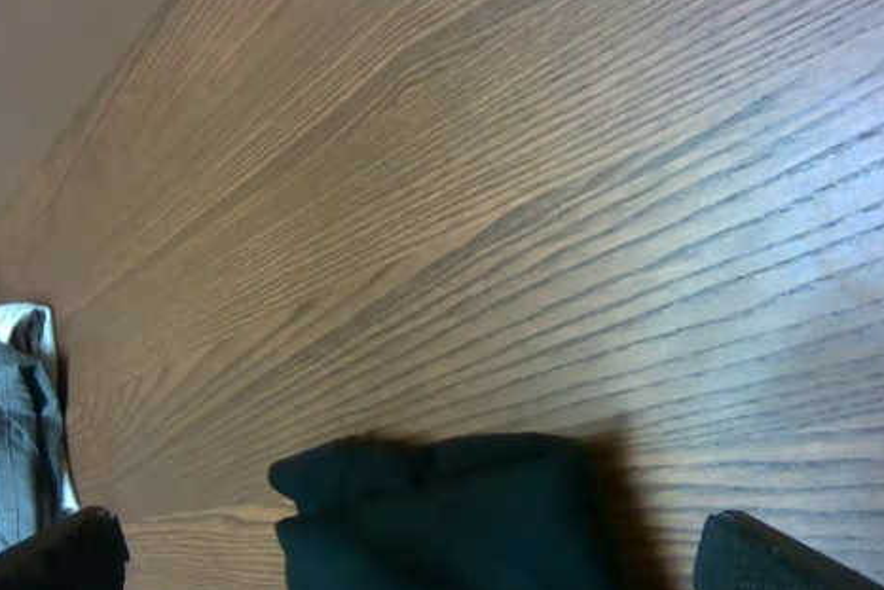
| fingertip distance (the fabric at (446,545)) | 19 cm |
